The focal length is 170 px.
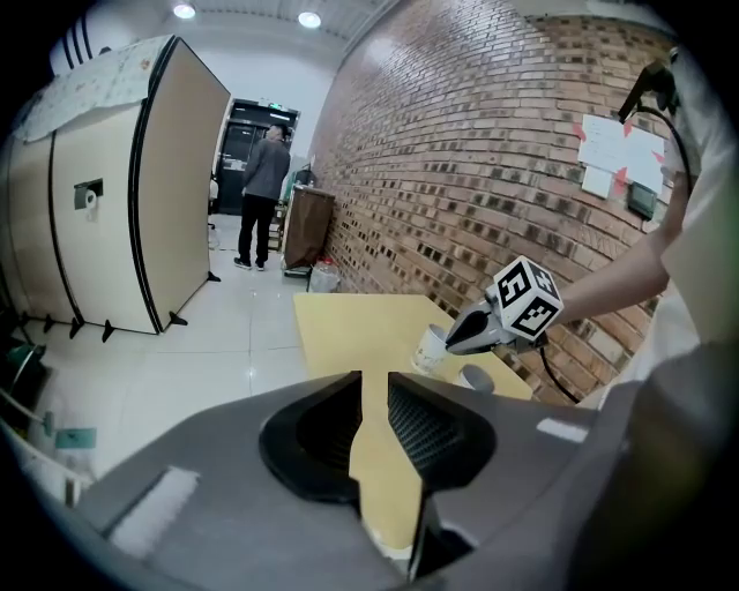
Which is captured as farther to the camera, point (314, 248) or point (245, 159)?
point (245, 159)

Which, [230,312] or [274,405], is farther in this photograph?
[230,312]

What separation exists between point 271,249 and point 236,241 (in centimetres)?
71.2

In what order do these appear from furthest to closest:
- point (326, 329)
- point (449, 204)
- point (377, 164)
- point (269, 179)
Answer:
1. point (269, 179)
2. point (377, 164)
3. point (449, 204)
4. point (326, 329)

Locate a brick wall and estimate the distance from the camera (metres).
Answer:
(486, 174), 0.563 metres

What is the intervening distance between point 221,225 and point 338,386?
4641 millimetres

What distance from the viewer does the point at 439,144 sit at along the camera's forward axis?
0.742 metres

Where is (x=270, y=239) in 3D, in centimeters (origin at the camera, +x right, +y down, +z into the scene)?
(-174.5, -86.0, 271.9)

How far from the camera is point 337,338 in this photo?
40.9 cm

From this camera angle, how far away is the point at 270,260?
2329 millimetres

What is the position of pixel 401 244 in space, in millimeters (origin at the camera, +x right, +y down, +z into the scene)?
(175, -266, 1004)

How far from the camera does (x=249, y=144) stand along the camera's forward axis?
3198 millimetres

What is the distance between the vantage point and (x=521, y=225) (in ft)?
1.567

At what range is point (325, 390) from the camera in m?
0.085

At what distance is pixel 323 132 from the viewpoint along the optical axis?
2929mm

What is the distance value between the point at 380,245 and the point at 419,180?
0.480m

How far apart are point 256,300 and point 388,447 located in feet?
5.642

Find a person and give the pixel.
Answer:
(265,196)

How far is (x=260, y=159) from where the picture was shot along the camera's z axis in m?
1.388
